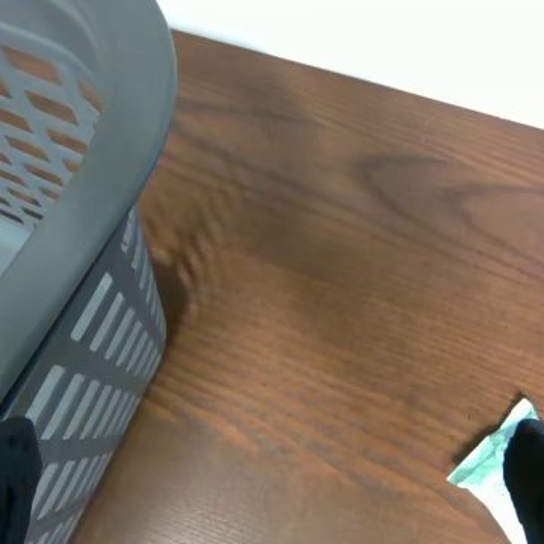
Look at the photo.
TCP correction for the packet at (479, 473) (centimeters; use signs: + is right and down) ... (15, 21)
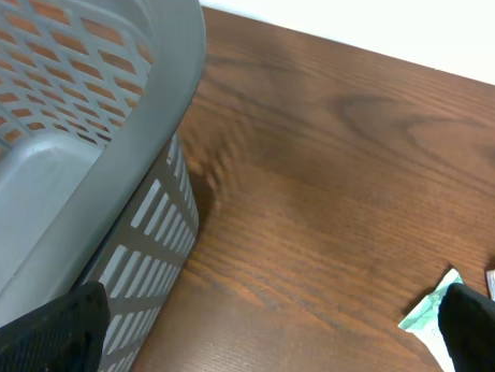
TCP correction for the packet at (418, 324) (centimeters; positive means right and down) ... (15, 22)
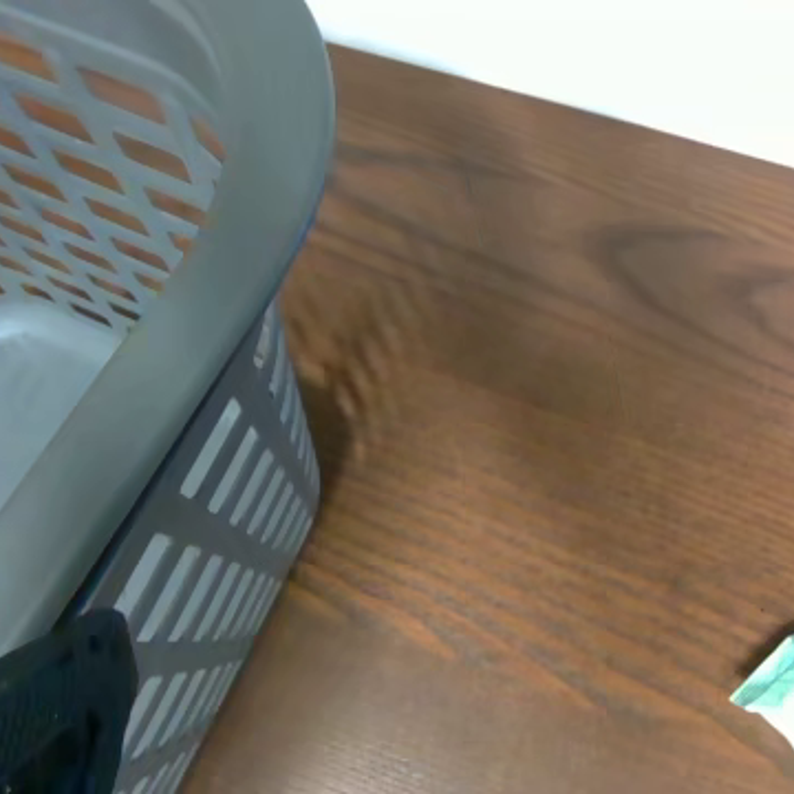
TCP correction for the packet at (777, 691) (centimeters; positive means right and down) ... (15, 21)
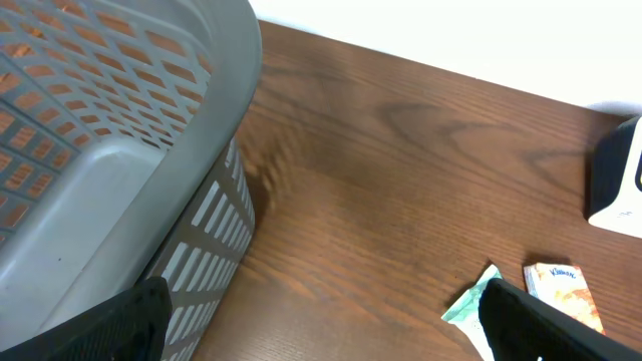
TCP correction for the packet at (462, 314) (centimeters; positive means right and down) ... (15, 21)
